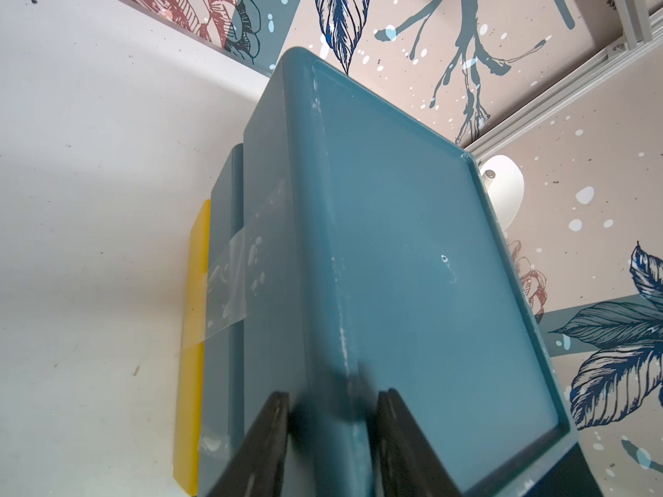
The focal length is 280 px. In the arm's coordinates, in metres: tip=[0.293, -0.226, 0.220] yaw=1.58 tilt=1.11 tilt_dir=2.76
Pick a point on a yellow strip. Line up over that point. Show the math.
Yellow strip: pixel (185, 432)
Where the gripper would land: (334, 400)
Gap right in the image ~ -0.006 m
Gap up in the image ~ -0.017 m
Image right, in the arm's axes = (cos(yaw), sin(yaw)) = (cos(1.58), sin(1.58)) = (-0.009, 1.000)
Image up, in the arm's axes = (-sin(yaw), cos(yaw)) = (-1.000, -0.009)
Move = gap right * image right + gap up * image up = -0.006 * (-0.009, 1.000) + (-0.017) * (-1.000, -0.009) = (0.017, -0.006) m
New position = tip + move = (0.293, -0.226) + (0.017, -0.006) = (0.310, -0.232) m
Distance to move = sqrt(0.017**2 + (-0.006)**2) = 0.018 m
Lined up before the move (within 0.02 m)? 0.018 < 0.02, so yes
